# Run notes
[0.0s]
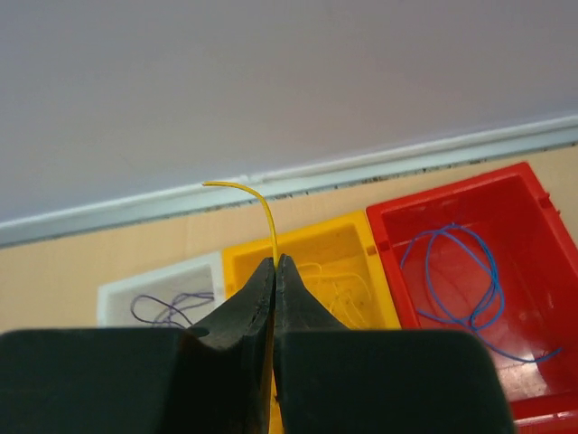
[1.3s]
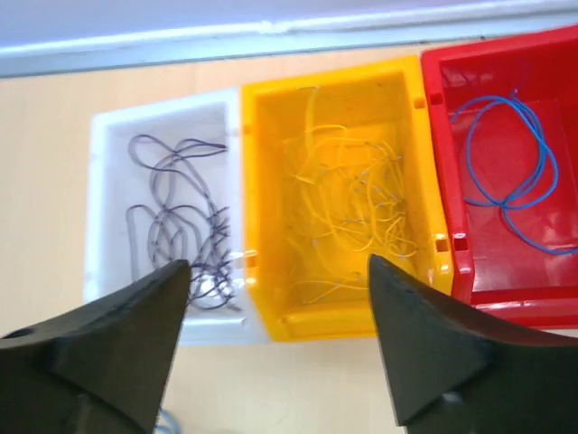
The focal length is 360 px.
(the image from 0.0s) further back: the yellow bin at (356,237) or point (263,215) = Point (263,215)
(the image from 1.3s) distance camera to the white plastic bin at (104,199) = 25.3 centimetres
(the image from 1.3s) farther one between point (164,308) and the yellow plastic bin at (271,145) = The yellow plastic bin at (271,145)
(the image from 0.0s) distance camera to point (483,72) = 28.2 centimetres
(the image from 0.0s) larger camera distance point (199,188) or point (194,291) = Point (199,188)
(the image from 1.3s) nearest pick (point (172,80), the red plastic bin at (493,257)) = The red plastic bin at (493,257)
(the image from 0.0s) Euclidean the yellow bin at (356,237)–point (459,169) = 14.3 centimetres
